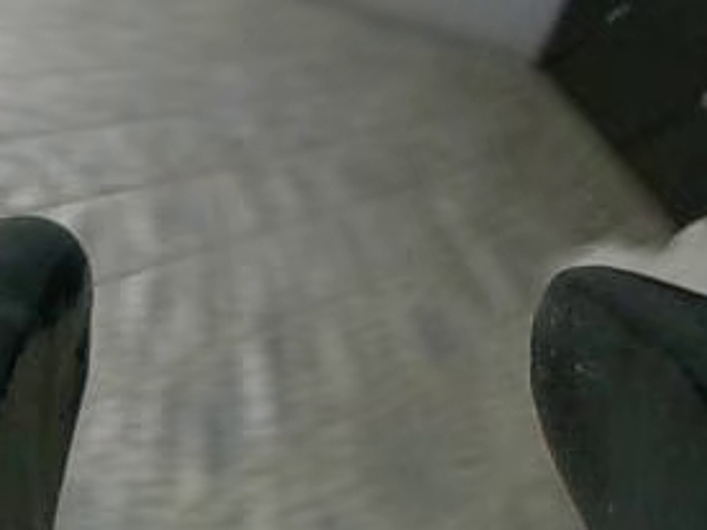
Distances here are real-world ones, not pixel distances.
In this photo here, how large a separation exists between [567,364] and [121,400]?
1.930ft

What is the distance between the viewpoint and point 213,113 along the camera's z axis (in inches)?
42.03

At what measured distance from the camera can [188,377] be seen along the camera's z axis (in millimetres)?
707

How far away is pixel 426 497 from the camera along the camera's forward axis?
0.71 metres

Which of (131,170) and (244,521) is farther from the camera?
(131,170)

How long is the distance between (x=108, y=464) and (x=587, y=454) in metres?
0.55

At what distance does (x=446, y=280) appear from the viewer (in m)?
0.97

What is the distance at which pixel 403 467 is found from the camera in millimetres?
726

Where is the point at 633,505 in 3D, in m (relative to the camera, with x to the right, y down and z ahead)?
(0.023, 0.020, 0.089)

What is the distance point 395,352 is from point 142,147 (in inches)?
12.15

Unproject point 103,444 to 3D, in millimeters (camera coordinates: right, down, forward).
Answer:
(-152, 108, 622)

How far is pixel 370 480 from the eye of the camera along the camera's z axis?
69.9cm

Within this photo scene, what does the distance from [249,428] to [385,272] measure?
0.918ft

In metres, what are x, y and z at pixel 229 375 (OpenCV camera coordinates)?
(-0.089, 0.077, 0.727)

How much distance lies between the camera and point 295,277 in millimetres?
869

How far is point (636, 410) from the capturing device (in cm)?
8.8

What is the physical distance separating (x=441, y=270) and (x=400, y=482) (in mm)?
309

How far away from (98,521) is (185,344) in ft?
0.60

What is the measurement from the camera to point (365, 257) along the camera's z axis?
94.4 cm
